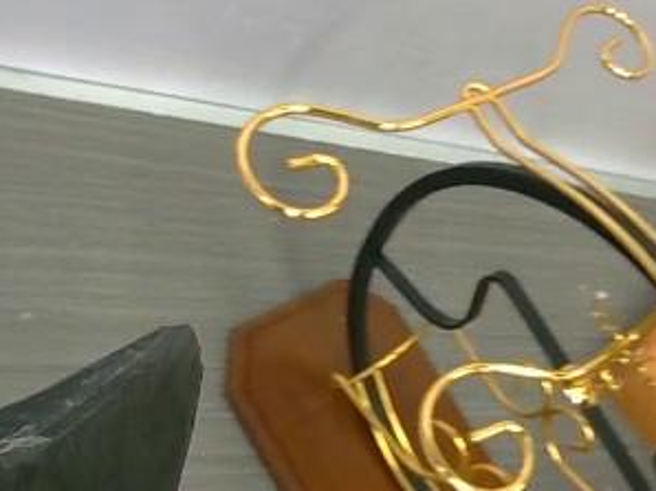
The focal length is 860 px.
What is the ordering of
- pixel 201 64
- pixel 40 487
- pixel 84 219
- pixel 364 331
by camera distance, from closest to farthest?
1. pixel 40 487
2. pixel 364 331
3. pixel 84 219
4. pixel 201 64

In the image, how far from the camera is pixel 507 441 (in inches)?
23.99

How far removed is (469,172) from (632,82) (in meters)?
0.323

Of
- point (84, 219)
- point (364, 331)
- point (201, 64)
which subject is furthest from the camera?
point (201, 64)

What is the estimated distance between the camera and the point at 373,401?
0.544 metres

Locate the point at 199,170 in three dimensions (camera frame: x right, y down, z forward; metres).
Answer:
(-0.087, -0.052, 0.617)

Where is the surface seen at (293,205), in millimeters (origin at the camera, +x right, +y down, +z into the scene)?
(-22, -28, 621)

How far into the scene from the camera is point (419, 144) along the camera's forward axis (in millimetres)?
702

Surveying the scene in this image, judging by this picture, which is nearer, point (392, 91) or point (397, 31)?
point (397, 31)

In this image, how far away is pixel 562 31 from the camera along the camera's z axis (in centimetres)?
60.2

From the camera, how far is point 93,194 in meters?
0.581

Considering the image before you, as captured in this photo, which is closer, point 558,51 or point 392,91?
point 558,51

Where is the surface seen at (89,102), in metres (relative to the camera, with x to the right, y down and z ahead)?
(-0.158, -0.096, 0.610)

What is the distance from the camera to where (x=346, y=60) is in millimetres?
624

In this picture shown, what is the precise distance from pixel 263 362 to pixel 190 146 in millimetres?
166

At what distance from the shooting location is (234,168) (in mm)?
628

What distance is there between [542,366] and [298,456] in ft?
0.709

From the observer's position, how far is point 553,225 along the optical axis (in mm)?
717

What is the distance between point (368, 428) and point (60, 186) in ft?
0.819

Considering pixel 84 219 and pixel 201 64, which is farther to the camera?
pixel 201 64

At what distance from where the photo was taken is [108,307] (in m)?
0.552

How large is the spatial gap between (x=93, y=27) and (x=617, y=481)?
48.8 centimetres

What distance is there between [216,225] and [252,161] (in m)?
0.061
